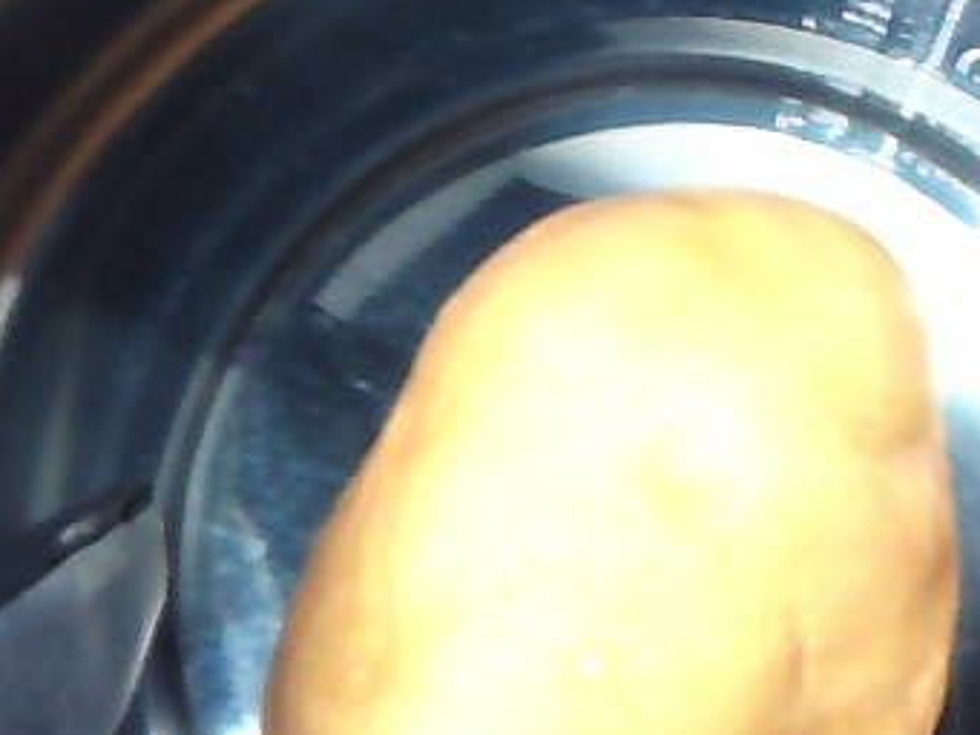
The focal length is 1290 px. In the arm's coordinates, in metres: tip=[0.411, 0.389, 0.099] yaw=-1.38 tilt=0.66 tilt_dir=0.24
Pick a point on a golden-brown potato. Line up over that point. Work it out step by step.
Golden-brown potato: at (625, 555)
Where the gripper would land: (616, 515)
Offset right in the image ≈ 0.002 m
Offset up in the image ≈ -0.006 m
Image right, in the arm's axes = (cos(yaw), sin(yaw)) = (cos(-1.38), sin(-1.38)) = (0.190, -0.982)
Image up, in the arm's axes = (-sin(yaw), cos(yaw)) = (0.982, 0.190)
Move = offset right × image right + offset up × image up = 0.002 × (0.190, -0.982) + (-0.006) × (0.982, 0.190) = (-0.006, -0.003) m
Goal = tip + move = (0.411, 0.389) + (-0.006, -0.003) = (0.405, 0.386) m
Length of the move = √((-0.006)² + (-0.003)²) = 0.007 m
Already lined up (within 0.02 m)? 0.007 < 0.02, so yes
